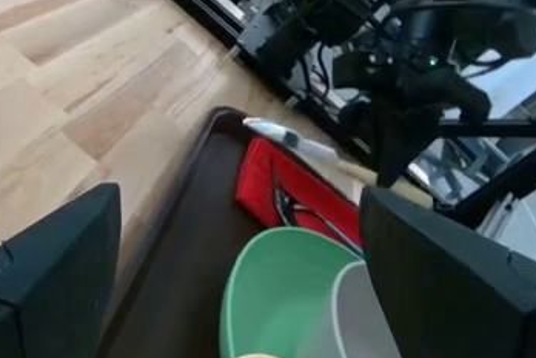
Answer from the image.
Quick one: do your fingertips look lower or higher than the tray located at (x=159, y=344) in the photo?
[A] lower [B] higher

B

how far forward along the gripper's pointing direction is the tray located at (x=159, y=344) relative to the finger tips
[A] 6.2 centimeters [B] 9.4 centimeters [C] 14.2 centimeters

C

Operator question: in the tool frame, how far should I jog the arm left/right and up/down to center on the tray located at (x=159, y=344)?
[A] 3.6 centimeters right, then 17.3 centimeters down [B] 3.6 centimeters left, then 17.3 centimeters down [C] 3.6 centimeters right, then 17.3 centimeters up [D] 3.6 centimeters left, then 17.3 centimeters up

B

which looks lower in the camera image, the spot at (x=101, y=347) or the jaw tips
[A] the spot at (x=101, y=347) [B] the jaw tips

A

